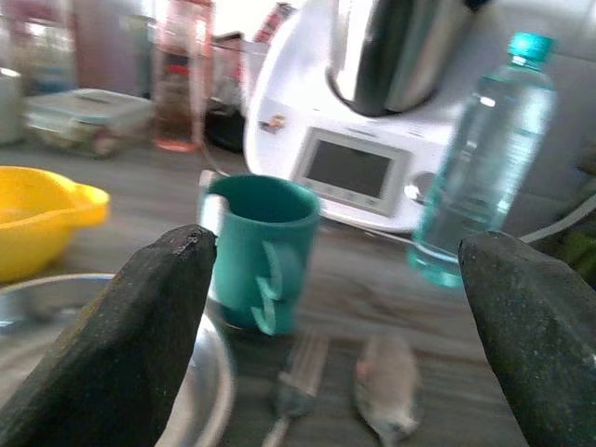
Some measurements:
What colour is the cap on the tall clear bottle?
Teal

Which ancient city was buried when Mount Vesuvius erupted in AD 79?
The Roman city of Pompeii was buried by the eruption.

Who's farther from the camera here, the mug at (265, 248) or the surface at (401, 198)?
The surface at (401, 198)

Guess how far the spoon at (387, 386) is from the lens.
Approximately 0.227 m

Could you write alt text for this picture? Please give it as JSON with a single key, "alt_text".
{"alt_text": "Close-up view between two dark gripper fingers of a kitchen counter with a mug, cutlery, bowls, a bottle and a white appliance with a screen."}

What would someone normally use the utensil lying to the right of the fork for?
Scooping or stirring food

